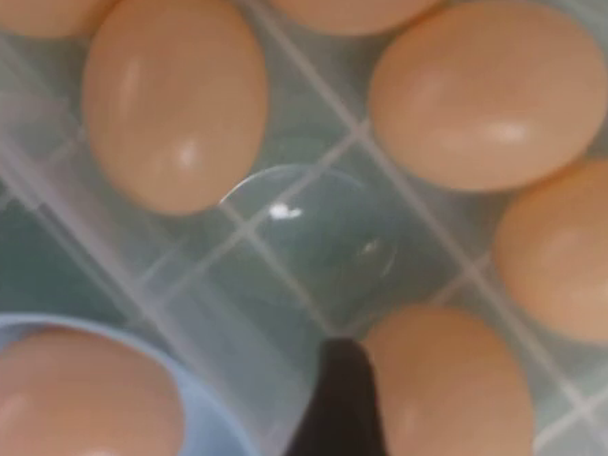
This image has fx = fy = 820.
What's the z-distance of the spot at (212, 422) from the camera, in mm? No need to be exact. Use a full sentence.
Measured from the camera, the spot at (212, 422) is 215 millimeters away.

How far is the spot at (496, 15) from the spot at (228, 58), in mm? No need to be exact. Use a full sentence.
The segment joining the spot at (496, 15) and the spot at (228, 58) has a length of 59 millimeters.

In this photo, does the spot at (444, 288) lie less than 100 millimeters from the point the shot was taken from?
no

